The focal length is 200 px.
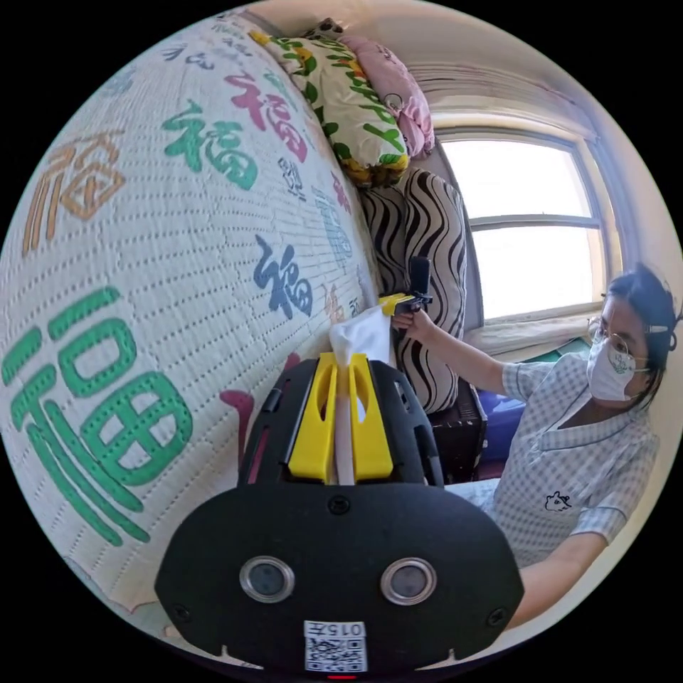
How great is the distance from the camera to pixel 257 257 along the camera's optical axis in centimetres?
14.7

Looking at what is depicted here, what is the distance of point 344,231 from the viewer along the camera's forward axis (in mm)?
416

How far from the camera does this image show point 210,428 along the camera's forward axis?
9.3cm

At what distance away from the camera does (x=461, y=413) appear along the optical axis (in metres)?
0.839

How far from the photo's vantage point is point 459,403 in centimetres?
89.7

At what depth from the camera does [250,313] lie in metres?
0.135

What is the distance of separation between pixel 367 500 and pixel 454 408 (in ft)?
3.369

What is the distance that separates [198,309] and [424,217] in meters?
0.836

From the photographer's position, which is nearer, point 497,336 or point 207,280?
point 207,280

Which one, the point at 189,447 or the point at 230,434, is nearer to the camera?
the point at 189,447

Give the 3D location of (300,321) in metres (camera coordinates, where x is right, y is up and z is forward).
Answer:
(-0.044, 0.027, 0.195)

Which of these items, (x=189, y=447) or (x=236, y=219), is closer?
(x=189, y=447)

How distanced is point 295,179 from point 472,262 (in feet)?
4.261

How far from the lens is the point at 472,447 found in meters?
0.816

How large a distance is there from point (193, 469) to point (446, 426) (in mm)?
956

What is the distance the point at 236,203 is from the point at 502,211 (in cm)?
173.8

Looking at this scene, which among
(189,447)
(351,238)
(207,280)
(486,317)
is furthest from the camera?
(486,317)

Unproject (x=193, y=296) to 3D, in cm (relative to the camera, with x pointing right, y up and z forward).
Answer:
(-8.8, 3.0, 9.3)

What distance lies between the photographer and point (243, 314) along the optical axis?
0.129 metres

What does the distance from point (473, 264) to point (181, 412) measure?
1.496 m

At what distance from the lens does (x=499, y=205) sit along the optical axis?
96.3 cm

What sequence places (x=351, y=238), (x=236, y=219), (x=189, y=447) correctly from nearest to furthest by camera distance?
(x=189, y=447), (x=236, y=219), (x=351, y=238)

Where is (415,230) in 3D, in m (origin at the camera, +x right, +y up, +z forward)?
(0.276, 0.464, 0.680)
